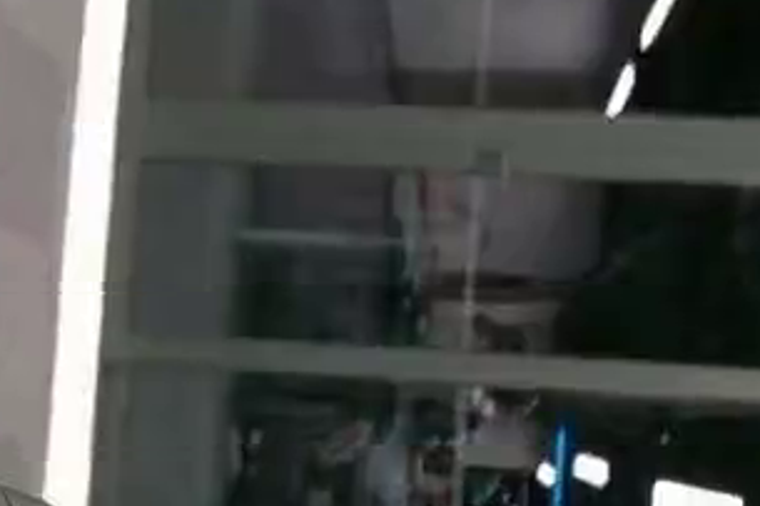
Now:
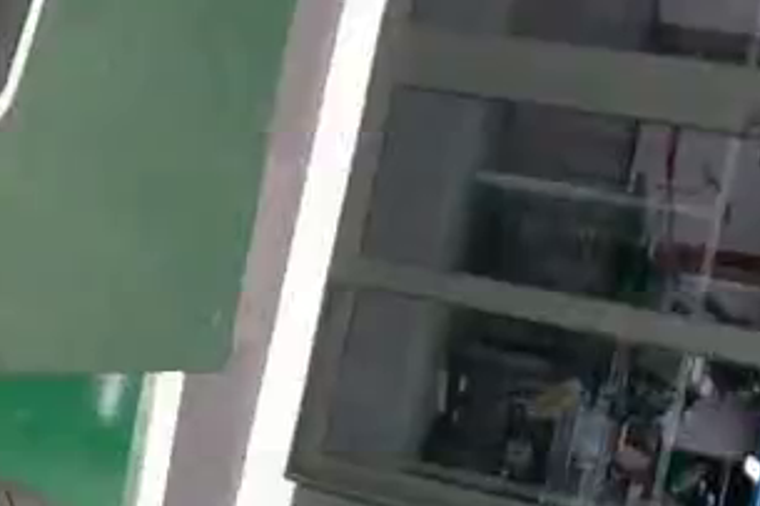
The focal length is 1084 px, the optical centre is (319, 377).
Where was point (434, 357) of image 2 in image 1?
[222, 418]
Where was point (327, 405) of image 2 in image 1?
[120, 481]
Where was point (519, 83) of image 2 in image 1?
[267, 142]
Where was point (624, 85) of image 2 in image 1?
[366, 135]
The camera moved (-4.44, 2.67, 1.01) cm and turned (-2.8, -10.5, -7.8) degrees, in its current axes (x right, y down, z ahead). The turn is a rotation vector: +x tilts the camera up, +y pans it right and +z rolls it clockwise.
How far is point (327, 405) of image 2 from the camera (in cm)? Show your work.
Match in image 1: (120, 481)
Lens distortion: small
With the camera's turn undone = (120, 481) rotated by (2.8, 10.5, 7.8) degrees = (312, 412)
Shift in x = 312 − 327 = -15 px
Pixels from centre = 312 − 319 = -7 px
Depth = (focal length × move right − pixels from centre × move ahead) ÷ shift = (1084 × (-4.44) − (-7) × 1.01) ÷ (-15) = (-4812.96 − (-7.07)) ÷ (-15) = -4805.89 ÷ (-15) = 320.4 cm
